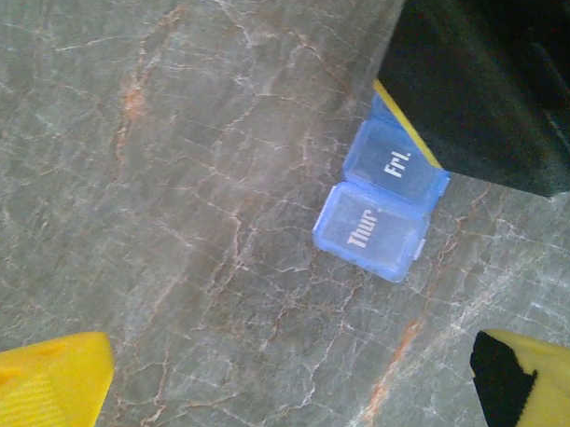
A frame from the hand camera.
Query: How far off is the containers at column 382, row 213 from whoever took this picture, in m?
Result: I'd say 0.145 m.
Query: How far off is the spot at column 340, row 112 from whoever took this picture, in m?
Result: I'd say 0.170 m.
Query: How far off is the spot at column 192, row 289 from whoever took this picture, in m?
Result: I'd say 0.171 m.
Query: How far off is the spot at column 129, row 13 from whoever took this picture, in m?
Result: I'd say 0.173 m.
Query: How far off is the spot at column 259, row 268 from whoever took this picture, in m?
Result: I'd say 0.170 m.
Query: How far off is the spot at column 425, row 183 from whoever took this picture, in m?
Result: I'd say 0.145 m.
